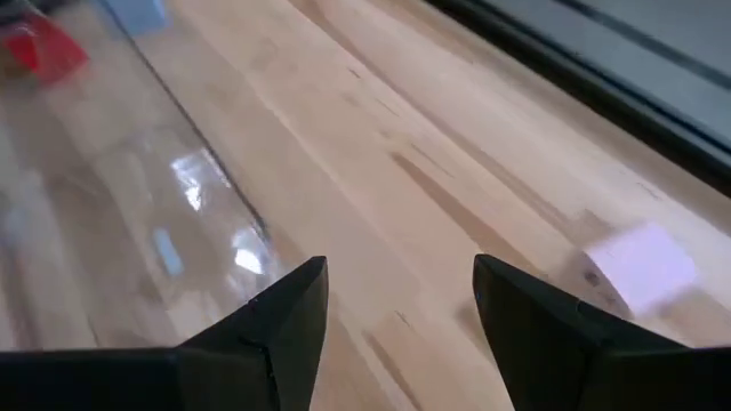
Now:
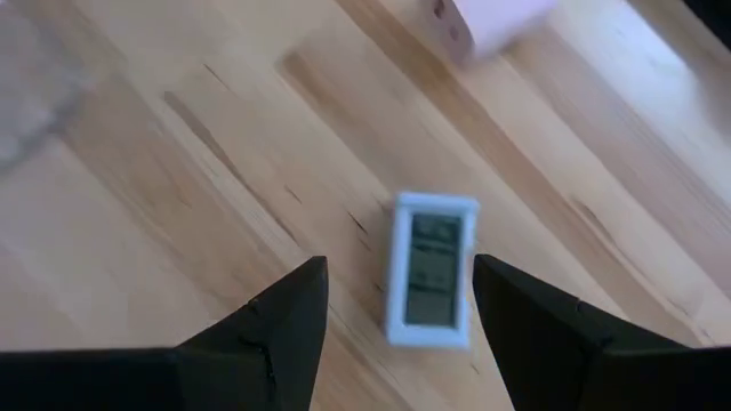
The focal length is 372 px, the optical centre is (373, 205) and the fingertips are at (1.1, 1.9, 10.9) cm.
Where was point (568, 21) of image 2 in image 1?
[713, 288]
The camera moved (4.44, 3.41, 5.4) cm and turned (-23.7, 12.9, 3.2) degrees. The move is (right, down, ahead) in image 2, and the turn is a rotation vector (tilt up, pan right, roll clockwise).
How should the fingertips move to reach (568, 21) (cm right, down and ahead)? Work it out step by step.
Same point in image 1: (713, 288)
Lens distortion: small
Without the rotation = (713, 288) rotated by (23.7, -12.9, -3.2) degrees = (584, 116)
Parallax in y = 116 - 21 = 95 px
Pixels from centre = 116 - 205 = -89 px
Depth = (focal length × move down - pixels from centre × move ahead) / parallax = (372 × 3.41 - (-89) × 5.4) / 95 = (1268.52 - (-480.6)) / 95 = 1749.12 / 95 = 18.4 cm
Right of the camera ≈ 9.8 cm
Down from the camera ≈ -9.2 cm
From the fingertips = (right, down, depth) - fingertips = (9.8, -9.2, 18.4) - (1.1, 1.9, 10.9) = (8.7, -11.1, 7.5) cm
Is that point where the fingertips would close? no
